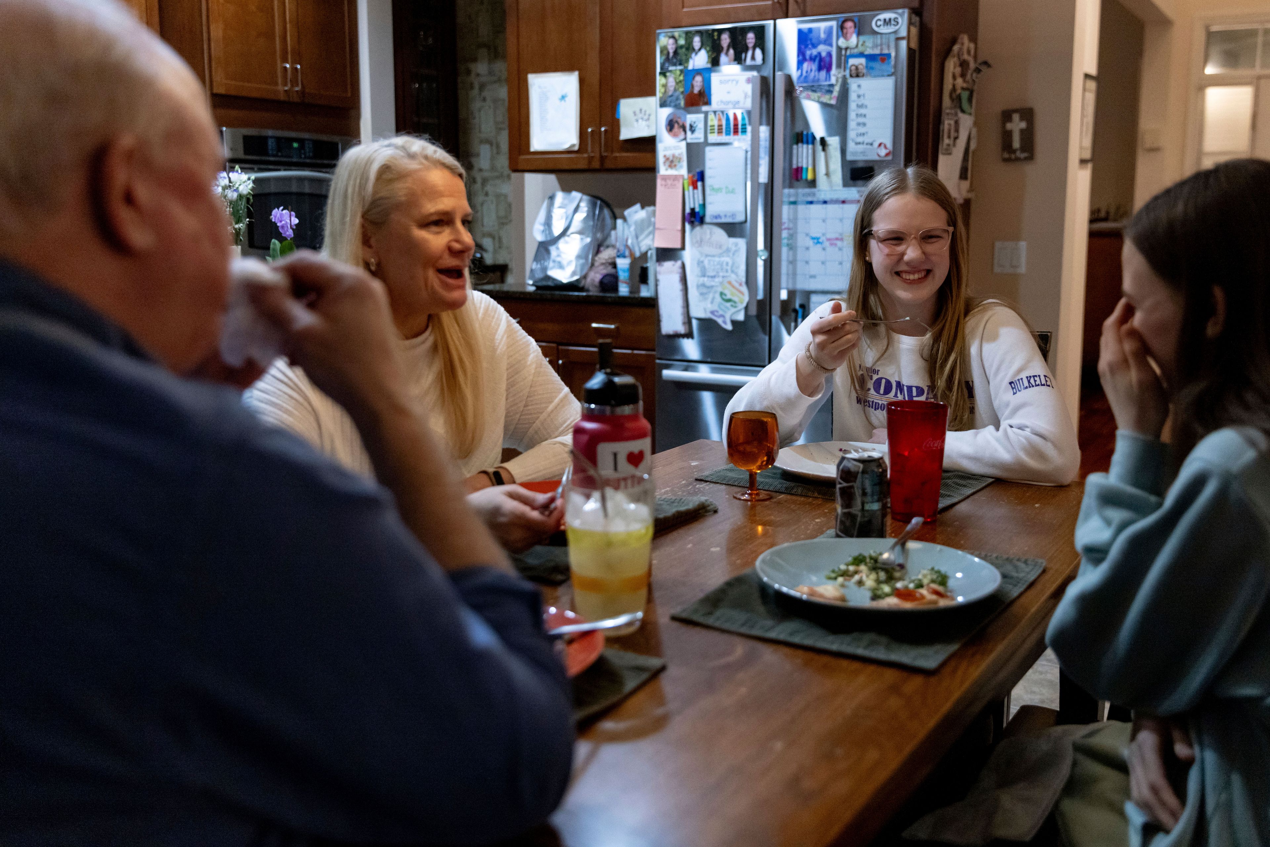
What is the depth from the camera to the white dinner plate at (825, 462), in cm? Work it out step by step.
Edge pixels: (777, 457), (885, 457)
Real size across the line of sight ≈ 17.9 cm
Apparent size = 885 − 777 = 108 px
Focal length ≈ 1060 px
Distance from the camera = focal length × real size ÷ apparent size = 1060 × 17.9 ÷ 108 = 175.7 cm
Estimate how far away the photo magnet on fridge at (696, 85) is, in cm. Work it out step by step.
Edge pixels: (698, 69), (697, 106)
Real size across the line of sight ≈ 13.0 cm
Apparent size = √((698 − 697)² + (106 − 69)²) = 37 px
Distance from the camera = focal length × real size ÷ apparent size = 1060 × 13.0 ÷ 37 = 372.4 cm
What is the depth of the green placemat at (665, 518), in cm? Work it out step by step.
Edge pixels: (528, 579), (706, 497)
Real size across the line of sight ≈ 24.1 cm
Apparent size = √((706 − 528)² + (579 − 497)²) = 196 px
Distance from the camera = focal length × real size ÷ apparent size = 1060 × 24.1 ÷ 196 = 130.3 cm
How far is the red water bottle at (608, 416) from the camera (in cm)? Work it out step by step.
Edge pixels: (606, 339), (614, 477)
Real size across the line of sight ≈ 14.6 cm
Apparent size = √((614 − 606)² + (477 − 339)²) = 138 px
Distance from the camera = focal length × real size ÷ apparent size = 1060 × 14.6 ÷ 138 = 112.1 cm
